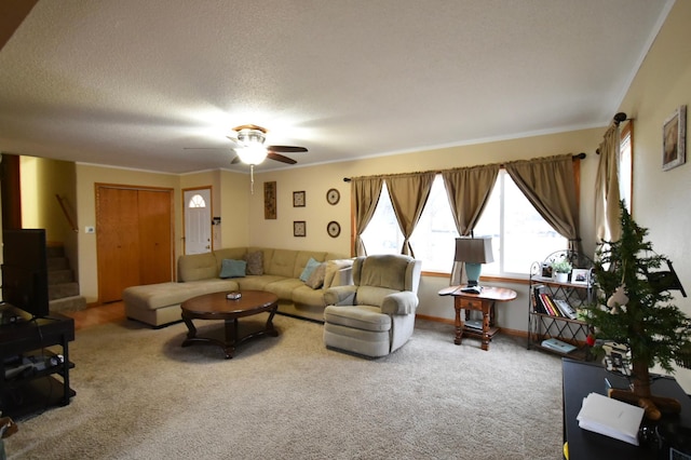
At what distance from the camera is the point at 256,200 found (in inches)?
263

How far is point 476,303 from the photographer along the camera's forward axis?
368cm

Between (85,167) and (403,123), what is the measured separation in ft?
18.0

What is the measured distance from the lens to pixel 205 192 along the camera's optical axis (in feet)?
21.1

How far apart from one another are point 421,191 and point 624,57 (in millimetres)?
2678

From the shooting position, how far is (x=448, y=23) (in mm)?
1757

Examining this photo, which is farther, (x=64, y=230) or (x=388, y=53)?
(x=64, y=230)

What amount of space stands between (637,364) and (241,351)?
3434mm

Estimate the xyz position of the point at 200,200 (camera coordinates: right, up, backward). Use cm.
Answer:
(-293, 60, -653)

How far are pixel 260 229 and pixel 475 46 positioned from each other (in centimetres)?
542

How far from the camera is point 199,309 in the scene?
11.7ft

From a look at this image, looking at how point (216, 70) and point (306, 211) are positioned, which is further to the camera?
point (306, 211)

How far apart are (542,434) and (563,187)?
2677 millimetres

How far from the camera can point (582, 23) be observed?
1.78 m

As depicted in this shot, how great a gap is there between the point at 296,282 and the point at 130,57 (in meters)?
3.75

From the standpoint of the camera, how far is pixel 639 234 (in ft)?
3.85

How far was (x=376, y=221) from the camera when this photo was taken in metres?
5.28

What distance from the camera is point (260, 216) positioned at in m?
6.64

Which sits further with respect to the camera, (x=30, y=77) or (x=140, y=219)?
(x=140, y=219)

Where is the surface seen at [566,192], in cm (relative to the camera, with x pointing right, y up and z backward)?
(252, 42, -369)

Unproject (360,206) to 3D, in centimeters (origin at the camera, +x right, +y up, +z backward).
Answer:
(23, 37, -519)

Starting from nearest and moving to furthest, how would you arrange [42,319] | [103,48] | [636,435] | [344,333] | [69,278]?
[636,435], [103,48], [42,319], [344,333], [69,278]

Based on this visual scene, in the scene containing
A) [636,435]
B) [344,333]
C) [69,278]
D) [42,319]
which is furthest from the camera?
[69,278]
